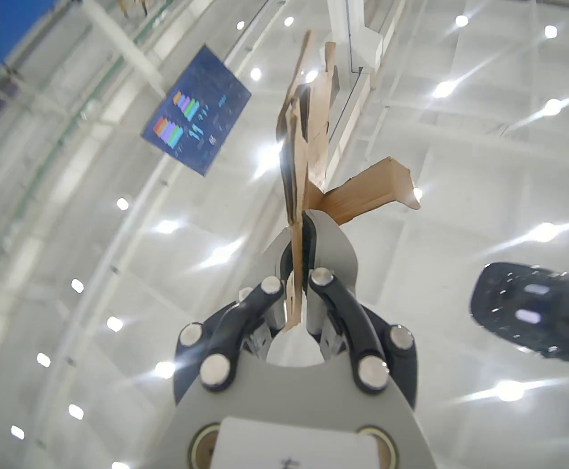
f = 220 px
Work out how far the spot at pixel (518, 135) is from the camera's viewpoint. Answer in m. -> It's about 2.794 m away.
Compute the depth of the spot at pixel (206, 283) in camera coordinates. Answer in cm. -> Around 371.8 cm.
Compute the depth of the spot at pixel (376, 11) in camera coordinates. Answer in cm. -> Looks like 340.5 cm.
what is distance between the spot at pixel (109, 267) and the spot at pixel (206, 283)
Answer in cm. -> Just about 192.0 cm.
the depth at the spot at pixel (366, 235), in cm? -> 323.6 cm from the camera.
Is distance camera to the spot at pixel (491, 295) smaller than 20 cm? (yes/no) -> no
